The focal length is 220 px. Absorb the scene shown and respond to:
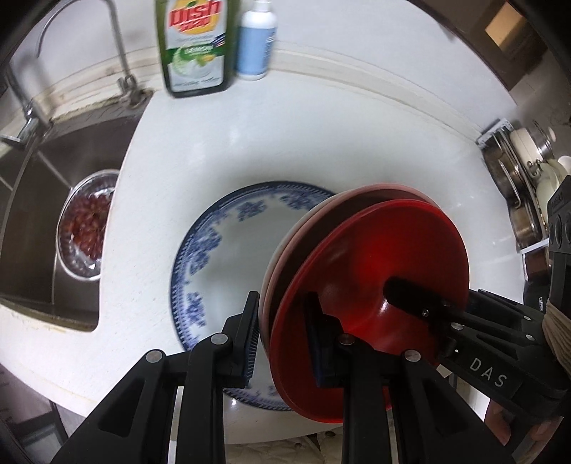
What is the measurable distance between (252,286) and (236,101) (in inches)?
10.28

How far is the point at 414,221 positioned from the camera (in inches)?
4.20

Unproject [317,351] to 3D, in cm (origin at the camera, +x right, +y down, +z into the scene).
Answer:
(1.3, 4.0, 7.4)

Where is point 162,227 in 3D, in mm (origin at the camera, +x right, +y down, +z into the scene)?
(-121, -16, 196)

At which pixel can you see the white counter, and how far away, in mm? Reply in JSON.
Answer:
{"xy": [356, 142], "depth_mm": 286}

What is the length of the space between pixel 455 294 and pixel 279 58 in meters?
0.42

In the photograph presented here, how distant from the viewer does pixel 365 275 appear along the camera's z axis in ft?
0.47

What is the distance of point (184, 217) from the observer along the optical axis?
0.668 ft

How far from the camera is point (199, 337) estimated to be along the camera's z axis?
153 mm

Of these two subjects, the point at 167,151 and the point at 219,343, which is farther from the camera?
the point at 167,151

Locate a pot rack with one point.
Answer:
(521,185)

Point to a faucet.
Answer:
(118, 53)

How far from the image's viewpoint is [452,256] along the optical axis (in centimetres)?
10.3

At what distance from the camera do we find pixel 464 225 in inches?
11.52

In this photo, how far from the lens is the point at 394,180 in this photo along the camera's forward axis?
0.28 m

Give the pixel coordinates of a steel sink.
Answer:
(35, 179)

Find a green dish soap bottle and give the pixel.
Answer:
(192, 45)

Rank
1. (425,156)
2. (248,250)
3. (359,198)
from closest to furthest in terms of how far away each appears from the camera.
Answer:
(359,198) < (248,250) < (425,156)

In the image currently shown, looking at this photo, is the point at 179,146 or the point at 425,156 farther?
the point at 425,156

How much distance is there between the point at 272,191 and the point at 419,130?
382mm

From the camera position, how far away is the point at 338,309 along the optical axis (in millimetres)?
143

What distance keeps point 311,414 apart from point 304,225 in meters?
0.10

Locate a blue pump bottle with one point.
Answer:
(256,42)
